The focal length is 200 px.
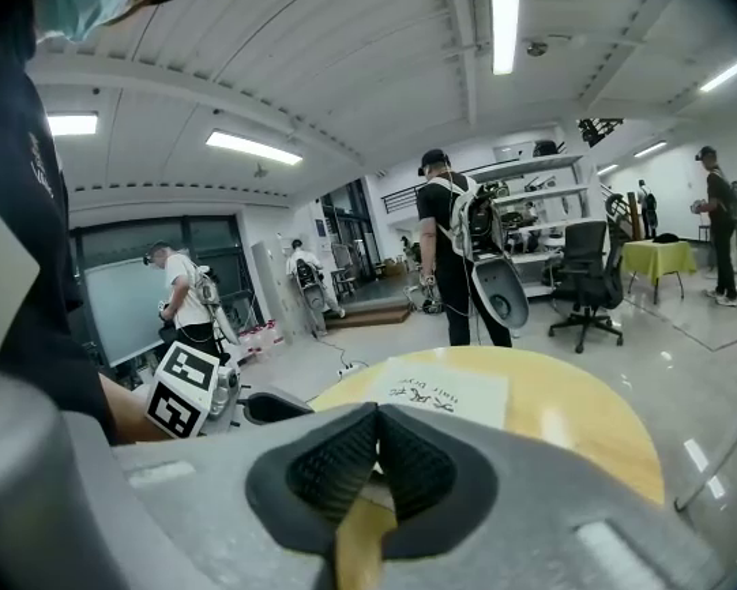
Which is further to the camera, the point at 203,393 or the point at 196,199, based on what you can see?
the point at 196,199

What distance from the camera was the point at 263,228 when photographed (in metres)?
3.702

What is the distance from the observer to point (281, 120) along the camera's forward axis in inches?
70.45

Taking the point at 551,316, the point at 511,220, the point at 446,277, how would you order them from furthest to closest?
the point at 511,220
the point at 551,316
the point at 446,277

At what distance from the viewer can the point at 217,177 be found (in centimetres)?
254.1

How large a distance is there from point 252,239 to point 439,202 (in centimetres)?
355.3

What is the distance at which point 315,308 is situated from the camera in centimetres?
361.4

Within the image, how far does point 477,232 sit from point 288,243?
3.413 m

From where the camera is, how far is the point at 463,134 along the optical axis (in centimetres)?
268.7

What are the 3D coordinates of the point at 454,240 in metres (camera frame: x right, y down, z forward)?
(0.495, -0.318, 1.119)

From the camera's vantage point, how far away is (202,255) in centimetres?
295.5

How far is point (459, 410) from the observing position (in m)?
0.277

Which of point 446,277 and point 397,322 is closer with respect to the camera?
point 446,277

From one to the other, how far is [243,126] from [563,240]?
4.111 m

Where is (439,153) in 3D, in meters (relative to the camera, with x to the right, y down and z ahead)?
(0.465, -0.949, 1.181)

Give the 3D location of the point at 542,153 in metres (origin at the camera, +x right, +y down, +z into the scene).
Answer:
(2.258, -1.880, 1.877)

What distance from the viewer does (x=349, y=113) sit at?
214.5 cm

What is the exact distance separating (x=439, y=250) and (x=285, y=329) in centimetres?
316.6

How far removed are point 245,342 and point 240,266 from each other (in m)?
1.522

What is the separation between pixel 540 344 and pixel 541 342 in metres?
0.033

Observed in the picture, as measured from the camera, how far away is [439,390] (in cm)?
31.7

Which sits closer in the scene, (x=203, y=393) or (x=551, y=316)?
(x=203, y=393)

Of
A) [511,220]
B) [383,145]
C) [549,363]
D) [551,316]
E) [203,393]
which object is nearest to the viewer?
[203,393]
